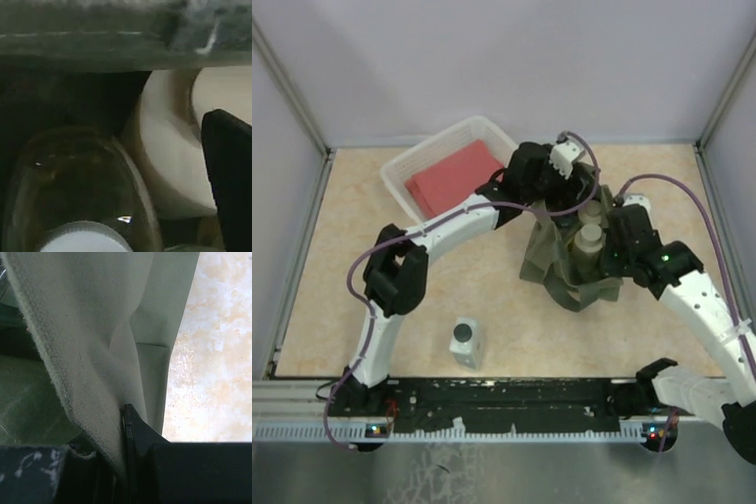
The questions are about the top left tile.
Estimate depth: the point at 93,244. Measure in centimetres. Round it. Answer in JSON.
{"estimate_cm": 12}
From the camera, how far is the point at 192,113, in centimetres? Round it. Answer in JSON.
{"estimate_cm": 17}
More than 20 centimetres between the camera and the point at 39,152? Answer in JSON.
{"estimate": false}
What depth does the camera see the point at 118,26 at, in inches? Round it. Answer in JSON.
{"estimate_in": 3}
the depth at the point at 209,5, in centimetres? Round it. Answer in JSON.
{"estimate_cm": 7}
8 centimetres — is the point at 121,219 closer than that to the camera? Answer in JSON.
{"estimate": false}
